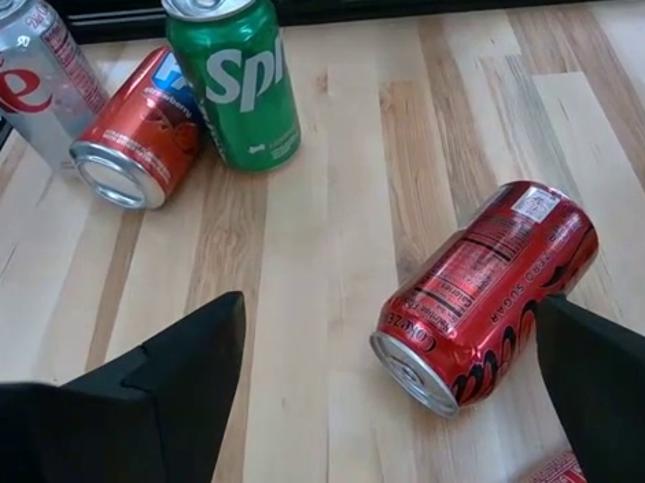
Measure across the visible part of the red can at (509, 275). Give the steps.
Real span ≈ 12.8 cm
Edge pixels: (400, 385), (578, 208)
Apparent span = √((578 - 400)² + (385 - 208)²) = 251 px
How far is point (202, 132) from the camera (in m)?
0.325
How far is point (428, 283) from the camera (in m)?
0.211
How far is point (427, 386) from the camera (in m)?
0.204
